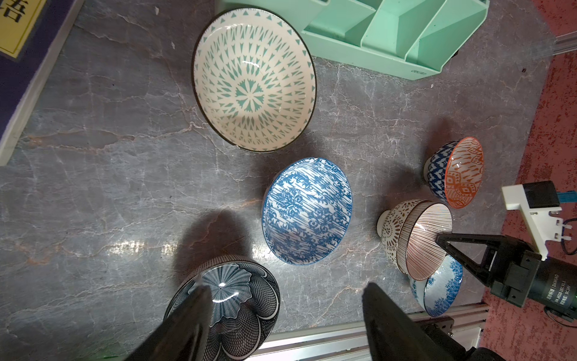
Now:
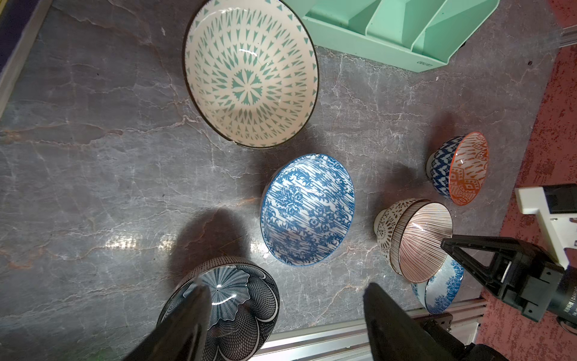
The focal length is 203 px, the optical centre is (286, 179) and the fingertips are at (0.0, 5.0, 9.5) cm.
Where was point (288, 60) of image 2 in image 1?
[288, 70]
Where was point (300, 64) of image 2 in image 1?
[299, 74]
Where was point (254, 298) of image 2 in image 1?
[255, 297]
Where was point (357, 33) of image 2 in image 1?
[353, 45]
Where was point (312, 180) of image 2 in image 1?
[312, 182]
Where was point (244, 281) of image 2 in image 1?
[246, 280]
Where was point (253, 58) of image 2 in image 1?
[255, 69]
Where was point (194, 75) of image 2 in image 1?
[201, 85]
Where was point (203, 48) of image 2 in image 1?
[209, 61]
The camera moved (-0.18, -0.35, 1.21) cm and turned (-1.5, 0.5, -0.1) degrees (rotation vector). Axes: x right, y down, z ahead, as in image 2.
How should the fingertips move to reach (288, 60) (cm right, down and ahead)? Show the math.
Match in image 1: (288, 70)
Lens distortion: small
Without the rotation = (288, 70) rotated by (1.5, -0.5, 0.1) degrees = (286, 63)
Disparity in y = 63 - 60 = 3 px, too small to triangulate
Estimated depth ≈ 20.4 cm
Right of the camera ≈ 0.3 cm
Down from the camera ≈ -11.2 cm
Offset = (right, down, depth) - fingertips = (0.3, -11.2, 20.4) - (0.0, 5.0, 9.5) = (0.3, -16.2, 10.9) cm
Between the fingers? no
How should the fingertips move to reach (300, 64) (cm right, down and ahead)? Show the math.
Match in image 1: (299, 74)
Lens distortion: small
Without the rotation = (299, 74) rotated by (1.5, -0.5, 0.1) degrees = (298, 67)
Disparity in y = 67 - 64 = 3 px, too small to triangulate
Estimated depth ≈ 19.8 cm
Right of the camera ≈ 1.4 cm
Down from the camera ≈ -10.5 cm
Offset = (right, down, depth) - fingertips = (1.4, -10.5, 19.8) - (0.0, 5.0, 9.5) = (1.4, -15.5, 10.3) cm
Between the fingers? no
